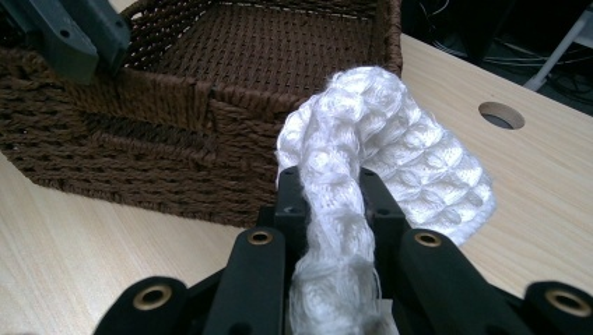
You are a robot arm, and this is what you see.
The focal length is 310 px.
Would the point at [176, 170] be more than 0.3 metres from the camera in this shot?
No
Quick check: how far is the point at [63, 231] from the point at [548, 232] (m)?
About 0.374 metres
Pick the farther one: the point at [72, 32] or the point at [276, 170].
The point at [276, 170]
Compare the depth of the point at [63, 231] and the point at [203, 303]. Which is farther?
The point at [63, 231]
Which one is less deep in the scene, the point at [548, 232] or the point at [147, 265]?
The point at [147, 265]
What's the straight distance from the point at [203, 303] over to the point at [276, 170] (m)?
About 0.108 metres
